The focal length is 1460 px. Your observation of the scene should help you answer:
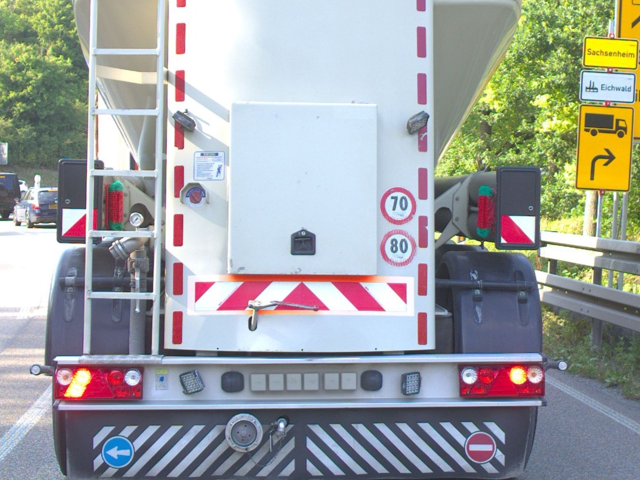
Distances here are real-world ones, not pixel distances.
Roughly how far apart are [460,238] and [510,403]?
160cm

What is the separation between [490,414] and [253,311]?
1262mm

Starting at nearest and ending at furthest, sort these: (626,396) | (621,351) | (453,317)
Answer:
1. (453,317)
2. (626,396)
3. (621,351)

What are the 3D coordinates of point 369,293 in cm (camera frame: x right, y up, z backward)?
(24, -26, -717)

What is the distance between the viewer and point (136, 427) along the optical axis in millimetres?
7152

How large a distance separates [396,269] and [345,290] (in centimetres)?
28

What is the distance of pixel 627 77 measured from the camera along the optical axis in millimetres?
15219

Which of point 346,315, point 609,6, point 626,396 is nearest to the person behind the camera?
point 346,315

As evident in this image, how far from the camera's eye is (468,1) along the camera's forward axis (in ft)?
24.7

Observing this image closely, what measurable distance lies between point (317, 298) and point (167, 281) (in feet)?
2.44

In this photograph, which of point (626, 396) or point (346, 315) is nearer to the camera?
point (346, 315)

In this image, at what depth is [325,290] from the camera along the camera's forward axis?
281 inches

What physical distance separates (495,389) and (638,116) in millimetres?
8693

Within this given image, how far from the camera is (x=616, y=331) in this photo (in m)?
13.7

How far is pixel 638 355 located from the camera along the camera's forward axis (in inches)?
522

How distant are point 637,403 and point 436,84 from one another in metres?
4.66

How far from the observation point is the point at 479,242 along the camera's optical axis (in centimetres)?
847

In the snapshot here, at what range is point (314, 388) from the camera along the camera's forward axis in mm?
7158

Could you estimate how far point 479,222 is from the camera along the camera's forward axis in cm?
852

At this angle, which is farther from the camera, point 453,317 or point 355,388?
point 453,317

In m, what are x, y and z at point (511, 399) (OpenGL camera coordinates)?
(0.94, -0.77, -7.14)

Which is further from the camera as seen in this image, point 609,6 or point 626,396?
point 609,6

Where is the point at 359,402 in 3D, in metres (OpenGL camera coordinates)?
(0.19, -0.80, -7.21)
